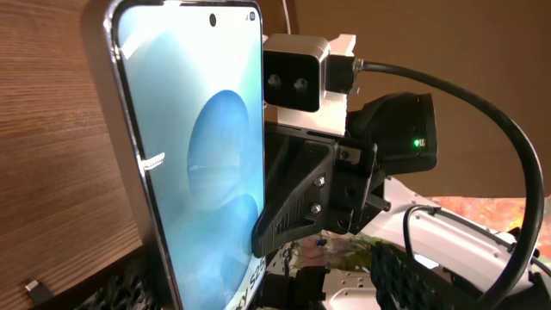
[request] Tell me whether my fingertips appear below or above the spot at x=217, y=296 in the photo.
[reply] above
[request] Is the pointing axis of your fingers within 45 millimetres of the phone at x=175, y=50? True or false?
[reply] false
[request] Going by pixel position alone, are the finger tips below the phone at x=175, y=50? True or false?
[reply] true
